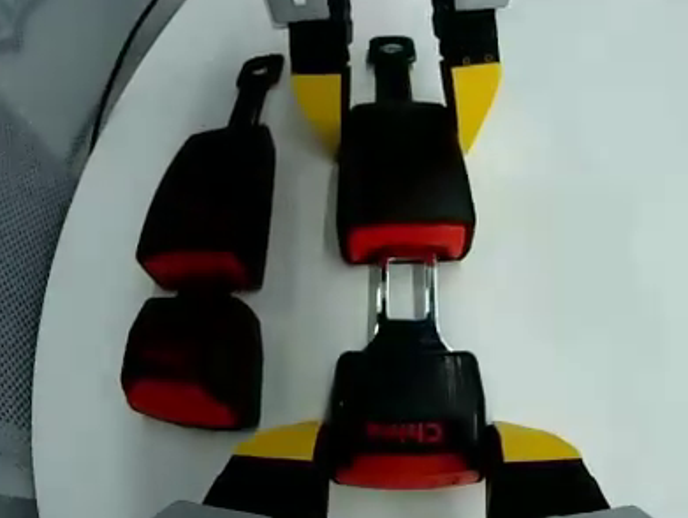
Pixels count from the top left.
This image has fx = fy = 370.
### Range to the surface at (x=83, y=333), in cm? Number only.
16.0

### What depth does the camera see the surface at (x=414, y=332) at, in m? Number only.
0.130

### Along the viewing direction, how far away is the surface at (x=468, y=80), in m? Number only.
0.136

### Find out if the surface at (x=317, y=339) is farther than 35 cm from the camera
Nope.

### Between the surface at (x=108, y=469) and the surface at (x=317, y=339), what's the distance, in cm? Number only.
12.6

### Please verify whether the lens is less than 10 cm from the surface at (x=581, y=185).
Nope.

